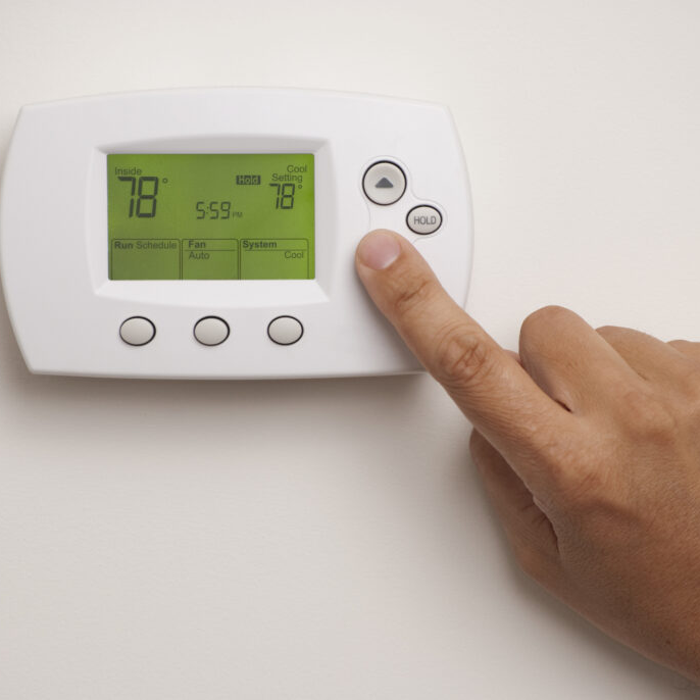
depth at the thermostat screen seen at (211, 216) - 31.7 centimeters
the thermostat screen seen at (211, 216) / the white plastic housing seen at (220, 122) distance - 3.0 centimeters
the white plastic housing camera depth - 31.3 centimeters
